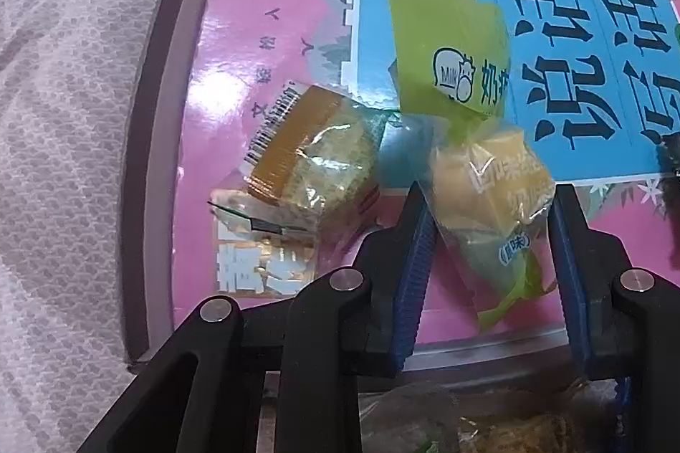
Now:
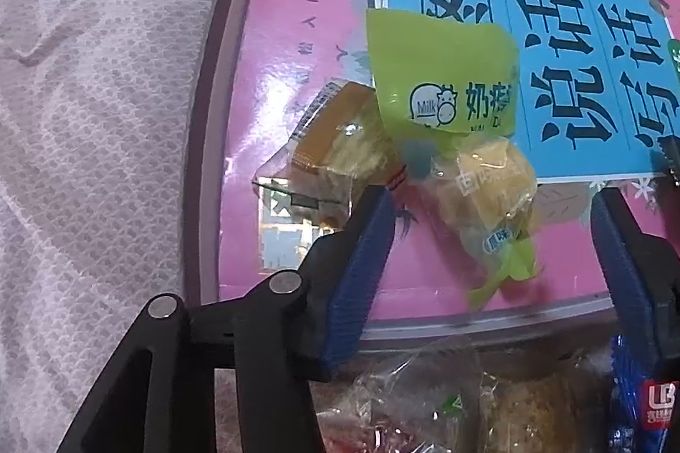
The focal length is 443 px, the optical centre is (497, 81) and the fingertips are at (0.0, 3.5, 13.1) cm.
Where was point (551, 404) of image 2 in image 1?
[542, 448]
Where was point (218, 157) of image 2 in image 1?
[171, 165]
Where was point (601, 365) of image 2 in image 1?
[603, 397]
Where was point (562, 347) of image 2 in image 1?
[559, 379]
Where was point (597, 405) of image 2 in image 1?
[597, 444]
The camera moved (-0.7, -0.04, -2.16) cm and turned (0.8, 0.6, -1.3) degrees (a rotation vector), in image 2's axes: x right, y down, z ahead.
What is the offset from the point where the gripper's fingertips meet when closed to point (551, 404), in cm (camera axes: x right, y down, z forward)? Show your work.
Match in image 1: (542, 448)
Lens distortion: too large to triangulate
Depth ≈ 10.2 cm
Right of the camera ≈ 1.6 cm
Down from the camera ≈ 9.3 cm
Offset = (right, down, depth) − fingertips = (1.6, 9.3, 10.2) − (0.0, 3.5, 13.1) = (1.6, 5.8, -2.9) cm
Between the fingers? no
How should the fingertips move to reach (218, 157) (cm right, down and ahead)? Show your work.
Match in image 1: (171, 165)
Lens distortion: too large to triangulate
Depth ≈ 12.3 cm
Right of the camera ≈ -9.1 cm
Down from the camera ≈ 2.5 cm
Offset = (right, down, depth) − fingertips = (-9.1, 2.5, 12.3) − (0.0, 3.5, 13.1) = (-9.1, -1.0, -0.8) cm
Between the fingers? no
